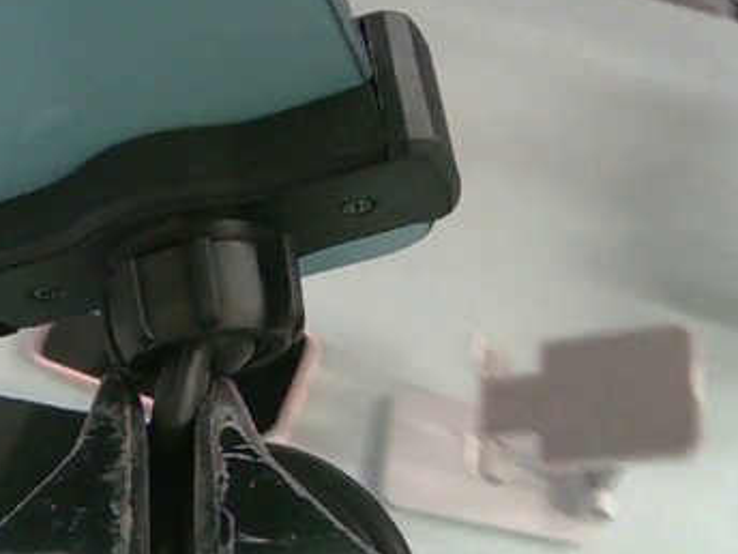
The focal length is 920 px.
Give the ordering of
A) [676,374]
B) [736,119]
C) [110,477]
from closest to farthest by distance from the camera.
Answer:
[110,477]
[676,374]
[736,119]

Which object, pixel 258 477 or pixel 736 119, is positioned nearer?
pixel 258 477

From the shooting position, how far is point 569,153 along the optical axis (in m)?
0.635

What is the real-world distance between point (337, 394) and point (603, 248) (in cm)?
19.4

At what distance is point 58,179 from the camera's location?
124mm

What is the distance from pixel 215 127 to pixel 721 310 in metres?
0.510

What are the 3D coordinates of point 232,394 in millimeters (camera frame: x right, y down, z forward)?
(-20, 17, 130)

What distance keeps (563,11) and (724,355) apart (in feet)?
0.940

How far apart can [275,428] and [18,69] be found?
0.401m

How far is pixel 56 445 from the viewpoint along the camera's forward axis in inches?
18.19

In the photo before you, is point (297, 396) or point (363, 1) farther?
point (363, 1)

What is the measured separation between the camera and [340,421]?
50.7 cm

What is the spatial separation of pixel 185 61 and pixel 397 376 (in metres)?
0.428

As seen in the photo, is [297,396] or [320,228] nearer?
[320,228]

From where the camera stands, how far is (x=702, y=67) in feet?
2.280

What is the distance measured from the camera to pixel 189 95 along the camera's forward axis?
11.4 centimetres

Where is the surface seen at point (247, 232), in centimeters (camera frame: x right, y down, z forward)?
(-1.7, -0.6, 12.6)

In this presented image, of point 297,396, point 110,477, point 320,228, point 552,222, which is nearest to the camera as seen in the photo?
point 110,477

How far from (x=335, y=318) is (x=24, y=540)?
46.5 centimetres

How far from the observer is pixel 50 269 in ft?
0.419

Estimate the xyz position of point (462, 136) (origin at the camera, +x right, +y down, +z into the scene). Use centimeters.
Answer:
(5.8, -9.3, 63.2)

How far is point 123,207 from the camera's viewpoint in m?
0.119

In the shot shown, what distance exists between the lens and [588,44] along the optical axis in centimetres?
69.7
